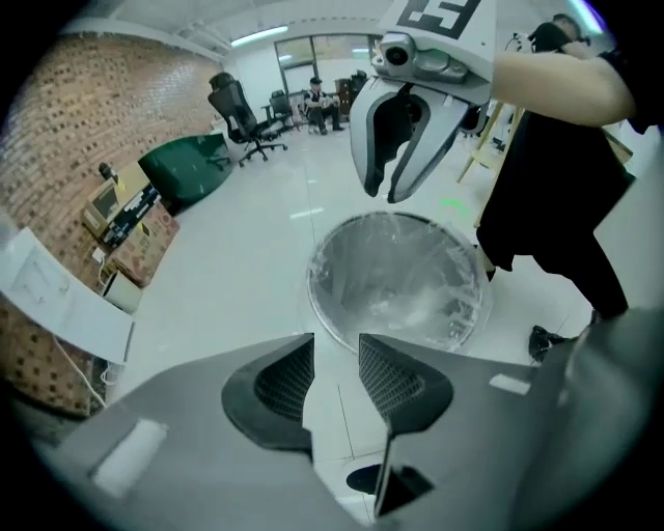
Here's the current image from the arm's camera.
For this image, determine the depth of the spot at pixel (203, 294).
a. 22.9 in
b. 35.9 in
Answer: a.
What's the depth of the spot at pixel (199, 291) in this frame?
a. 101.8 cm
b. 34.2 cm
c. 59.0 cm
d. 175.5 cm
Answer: c.
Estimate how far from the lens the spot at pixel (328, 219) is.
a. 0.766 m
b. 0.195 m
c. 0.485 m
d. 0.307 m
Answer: a.
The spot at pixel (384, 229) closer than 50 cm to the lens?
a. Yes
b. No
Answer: a.
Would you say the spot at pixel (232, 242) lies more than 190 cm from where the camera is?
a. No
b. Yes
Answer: a.
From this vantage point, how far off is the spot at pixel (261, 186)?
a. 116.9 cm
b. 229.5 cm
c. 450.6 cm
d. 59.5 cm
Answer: a.
